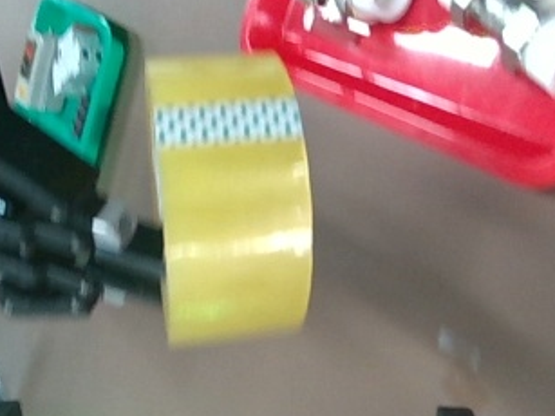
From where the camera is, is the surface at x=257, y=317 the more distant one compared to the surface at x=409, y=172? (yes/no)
no
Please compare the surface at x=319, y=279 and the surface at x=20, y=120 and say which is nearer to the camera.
surface at x=20, y=120
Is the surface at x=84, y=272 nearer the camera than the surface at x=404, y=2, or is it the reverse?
surface at x=84, y=272
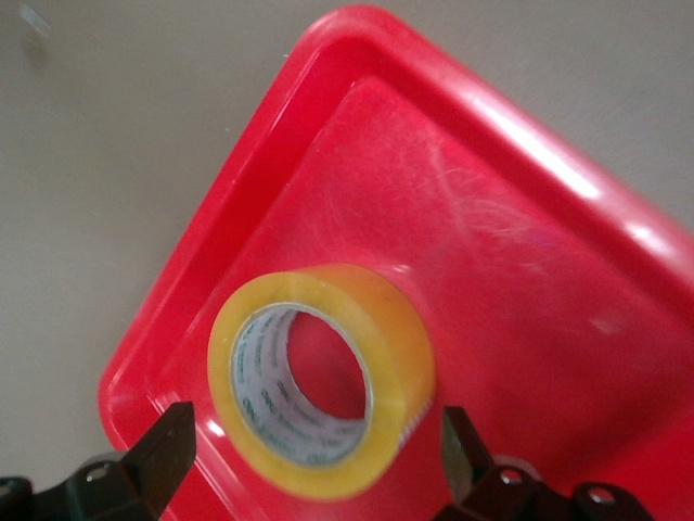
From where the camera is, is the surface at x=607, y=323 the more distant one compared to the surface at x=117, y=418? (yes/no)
no
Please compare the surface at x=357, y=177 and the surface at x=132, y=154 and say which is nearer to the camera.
surface at x=357, y=177
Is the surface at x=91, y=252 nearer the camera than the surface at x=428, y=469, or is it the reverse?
surface at x=428, y=469
